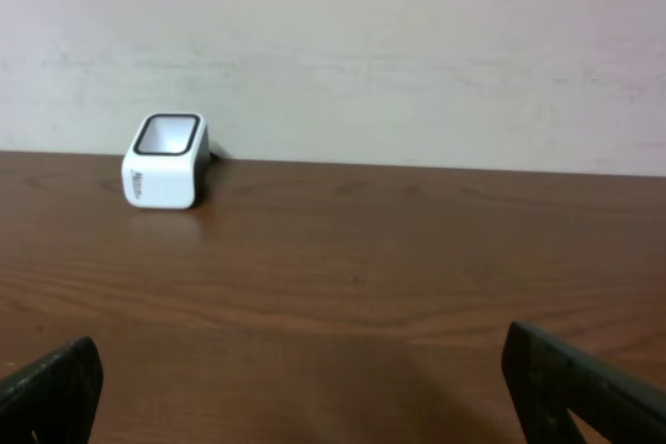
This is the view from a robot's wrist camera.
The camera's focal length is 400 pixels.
**Question:** Looking at the gripper, is the white box-shaped barcode scanner off to its left or its right?
[A] left [B] right
**Answer:** [A]

**Question:** After going 200 millimetres forward, am I still short of the white box-shaped barcode scanner?
[A] Yes [B] No
**Answer:** [A]

